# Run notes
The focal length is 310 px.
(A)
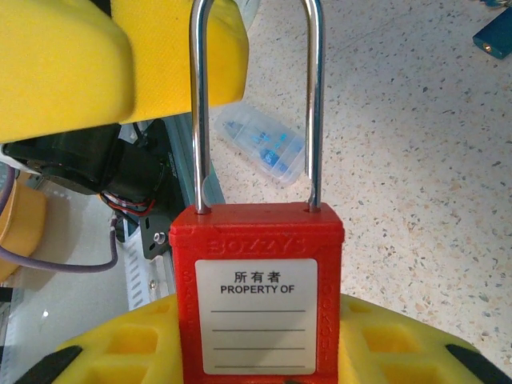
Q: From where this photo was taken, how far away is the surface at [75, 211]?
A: 554 mm
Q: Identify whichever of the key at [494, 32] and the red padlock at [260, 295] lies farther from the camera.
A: The key
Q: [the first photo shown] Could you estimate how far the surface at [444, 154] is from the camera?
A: 200 mm
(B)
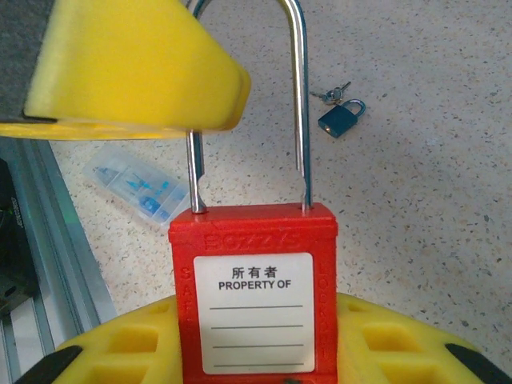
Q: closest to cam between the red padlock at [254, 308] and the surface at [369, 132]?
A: The red padlock at [254, 308]
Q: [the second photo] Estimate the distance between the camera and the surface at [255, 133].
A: 301 mm
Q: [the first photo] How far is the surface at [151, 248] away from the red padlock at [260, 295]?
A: 320 mm
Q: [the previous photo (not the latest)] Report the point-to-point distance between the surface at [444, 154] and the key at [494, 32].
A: 82 mm
